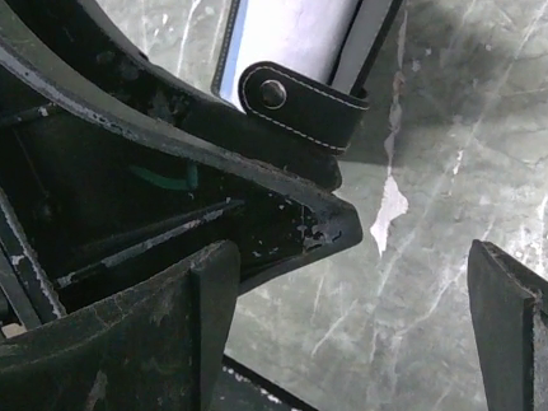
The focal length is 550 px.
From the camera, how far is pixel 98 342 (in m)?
0.09

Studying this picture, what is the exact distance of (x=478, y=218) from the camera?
0.23m

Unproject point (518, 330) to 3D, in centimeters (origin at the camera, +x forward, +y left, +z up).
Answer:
(9.3, -4.3, -2.2)

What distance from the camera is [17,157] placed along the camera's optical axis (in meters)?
0.14

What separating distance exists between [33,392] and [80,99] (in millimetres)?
81

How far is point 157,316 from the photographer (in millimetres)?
104

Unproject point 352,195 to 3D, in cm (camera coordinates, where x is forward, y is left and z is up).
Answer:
(27.9, -4.1, 0.5)

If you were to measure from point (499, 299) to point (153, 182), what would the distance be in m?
0.09

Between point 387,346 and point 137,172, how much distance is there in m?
0.17

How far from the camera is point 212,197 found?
0.499ft

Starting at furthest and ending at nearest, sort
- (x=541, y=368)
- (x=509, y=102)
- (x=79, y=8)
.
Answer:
(x=509, y=102) → (x=79, y=8) → (x=541, y=368)

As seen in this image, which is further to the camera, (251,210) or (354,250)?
(354,250)

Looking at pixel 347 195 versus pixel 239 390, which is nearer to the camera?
pixel 347 195

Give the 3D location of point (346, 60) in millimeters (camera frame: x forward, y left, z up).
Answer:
(266, -36, 71)

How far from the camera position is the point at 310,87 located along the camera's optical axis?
0.612 ft

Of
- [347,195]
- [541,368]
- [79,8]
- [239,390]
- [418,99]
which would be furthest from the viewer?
[239,390]

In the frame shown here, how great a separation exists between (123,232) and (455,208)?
0.475 feet

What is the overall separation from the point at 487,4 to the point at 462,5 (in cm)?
1.2

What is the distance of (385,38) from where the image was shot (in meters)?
0.25

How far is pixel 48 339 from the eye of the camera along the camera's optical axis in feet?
0.29

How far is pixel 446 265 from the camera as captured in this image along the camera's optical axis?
24.2 cm

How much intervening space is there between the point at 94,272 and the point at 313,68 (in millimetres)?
173
